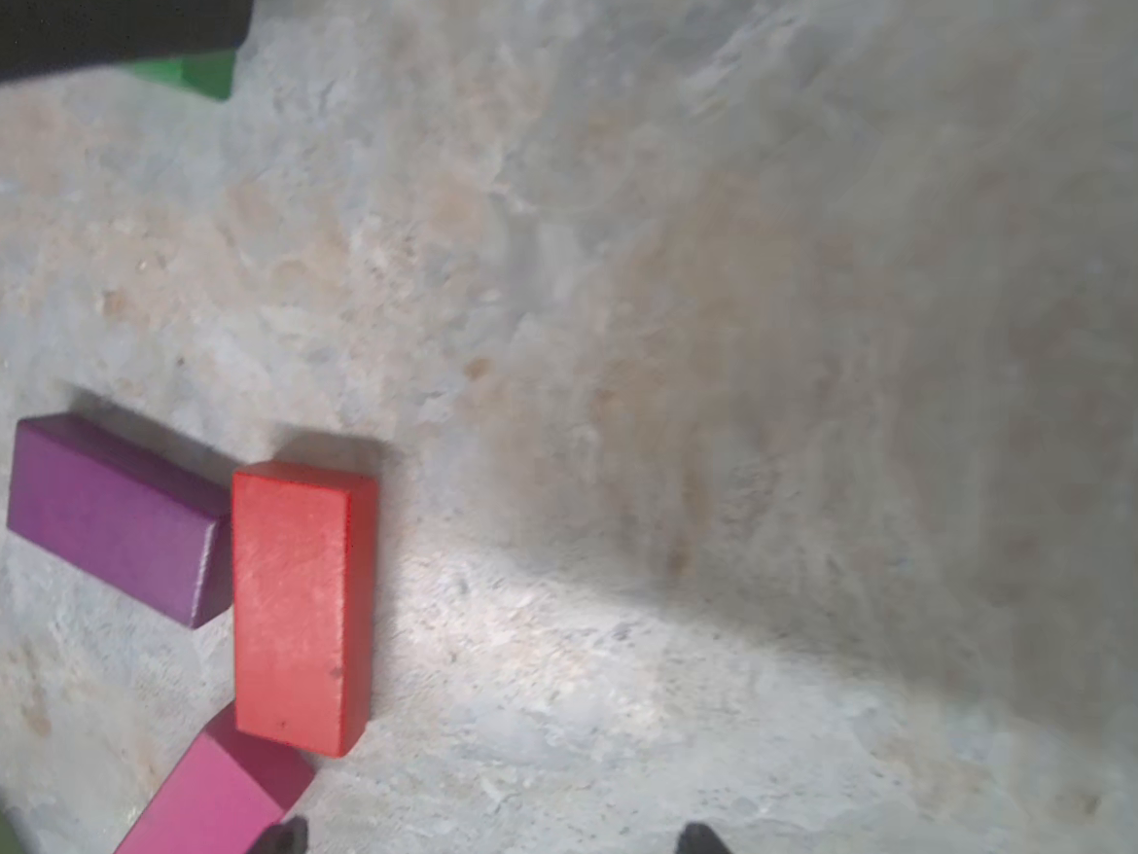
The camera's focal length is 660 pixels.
physical length of the red block at column 306, row 511	6.3 centimetres
the red block at column 306, row 511 / the purple block at column 112, row 507 distance	5.3 centimetres
required jaw opening for the red block at column 306, row 511	3.2 centimetres
camera range to the purple block at column 112, row 507	15.6 centimetres
the red block at column 306, row 511 depth (from camera)	14.1 centimetres
gripper opening for the purple block at column 112, row 507	3.2 centimetres
